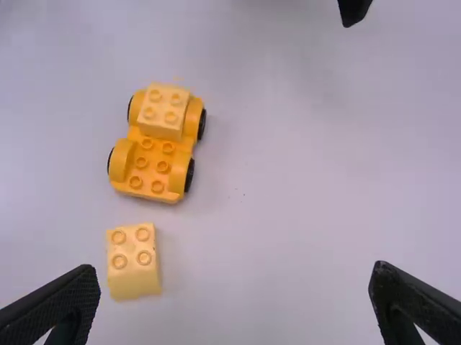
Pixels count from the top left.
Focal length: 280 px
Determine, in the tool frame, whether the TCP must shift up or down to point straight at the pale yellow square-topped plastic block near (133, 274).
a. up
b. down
b. down
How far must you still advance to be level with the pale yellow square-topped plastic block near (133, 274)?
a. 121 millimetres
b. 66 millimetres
b. 66 millimetres
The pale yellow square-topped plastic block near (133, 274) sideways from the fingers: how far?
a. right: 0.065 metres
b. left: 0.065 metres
b. left: 0.065 metres
